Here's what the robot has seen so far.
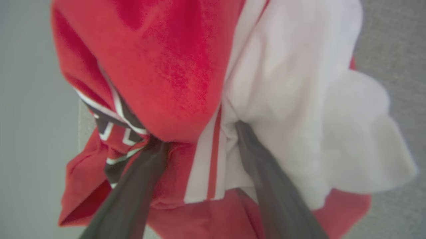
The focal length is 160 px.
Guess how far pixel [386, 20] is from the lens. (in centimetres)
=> 6.9
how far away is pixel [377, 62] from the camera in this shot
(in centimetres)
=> 7.1
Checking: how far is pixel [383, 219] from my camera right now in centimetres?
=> 9.2
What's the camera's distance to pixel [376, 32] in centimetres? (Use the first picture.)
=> 7.0
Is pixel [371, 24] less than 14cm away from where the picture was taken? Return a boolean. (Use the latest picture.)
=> True
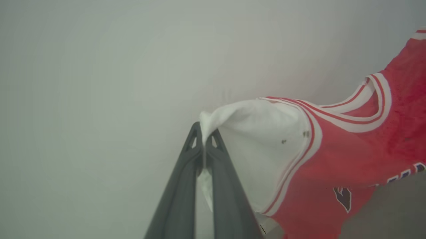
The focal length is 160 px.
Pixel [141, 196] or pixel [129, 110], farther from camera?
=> pixel [141, 196]
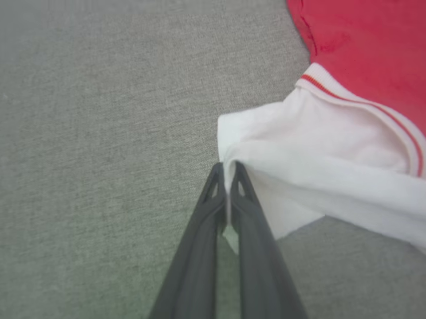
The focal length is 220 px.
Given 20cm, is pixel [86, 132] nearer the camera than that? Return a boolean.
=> True
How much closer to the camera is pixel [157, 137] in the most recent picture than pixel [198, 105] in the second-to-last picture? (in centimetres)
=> 15.5
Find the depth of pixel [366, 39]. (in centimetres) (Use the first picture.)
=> 7.0
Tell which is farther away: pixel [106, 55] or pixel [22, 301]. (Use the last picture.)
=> pixel [106, 55]
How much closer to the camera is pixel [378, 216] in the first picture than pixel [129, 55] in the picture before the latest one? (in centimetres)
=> 14.3
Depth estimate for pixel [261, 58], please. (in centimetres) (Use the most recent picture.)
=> 13.7
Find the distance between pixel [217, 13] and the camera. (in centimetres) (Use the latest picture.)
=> 16.0
